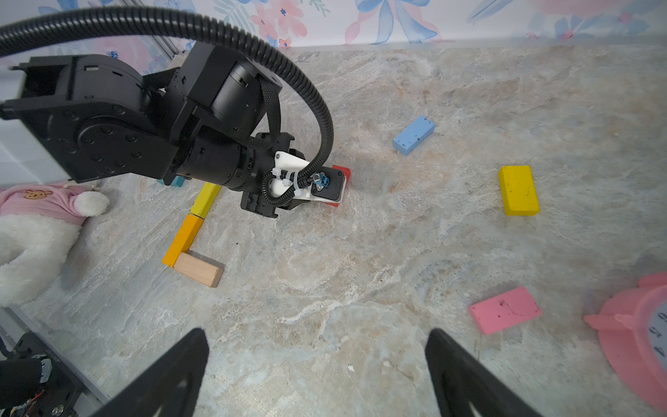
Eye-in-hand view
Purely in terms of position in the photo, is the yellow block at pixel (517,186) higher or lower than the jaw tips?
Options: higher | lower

higher

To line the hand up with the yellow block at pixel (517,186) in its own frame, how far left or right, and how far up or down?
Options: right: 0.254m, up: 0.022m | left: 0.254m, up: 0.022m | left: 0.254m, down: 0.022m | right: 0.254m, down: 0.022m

right: 0.254m, down: 0.022m

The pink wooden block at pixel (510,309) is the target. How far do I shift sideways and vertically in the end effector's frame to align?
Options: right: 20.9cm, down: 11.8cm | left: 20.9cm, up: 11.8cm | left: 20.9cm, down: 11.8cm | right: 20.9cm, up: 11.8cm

right: 20.9cm, down: 11.8cm

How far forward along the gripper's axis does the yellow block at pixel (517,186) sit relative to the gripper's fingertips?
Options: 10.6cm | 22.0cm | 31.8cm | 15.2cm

22.0cm

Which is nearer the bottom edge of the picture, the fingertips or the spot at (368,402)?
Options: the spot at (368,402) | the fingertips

the spot at (368,402)

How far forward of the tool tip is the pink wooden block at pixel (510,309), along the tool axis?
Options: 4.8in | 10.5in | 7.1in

4.8in

